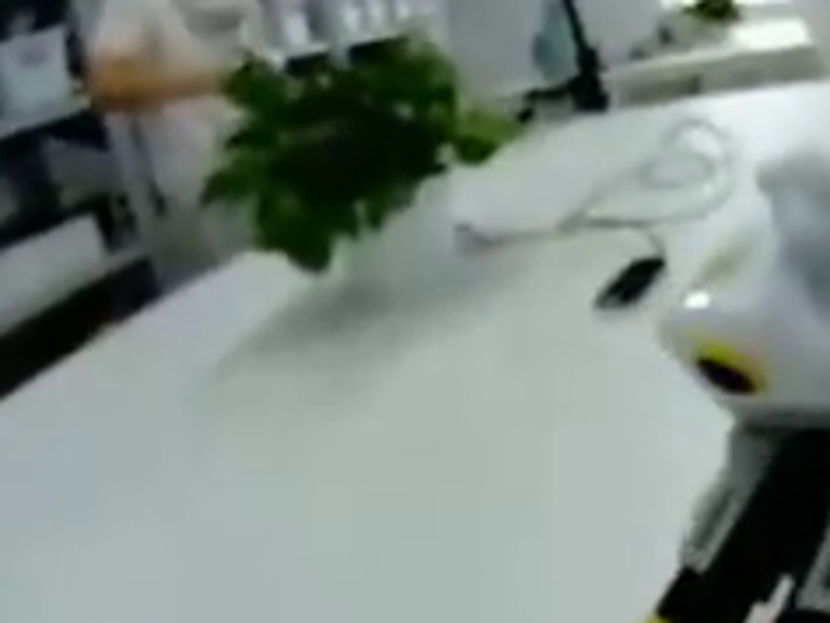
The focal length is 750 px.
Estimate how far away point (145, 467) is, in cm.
60.2
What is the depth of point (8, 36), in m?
2.231
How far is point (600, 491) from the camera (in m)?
0.421
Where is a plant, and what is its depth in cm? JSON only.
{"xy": [341, 138], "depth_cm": 74.7}
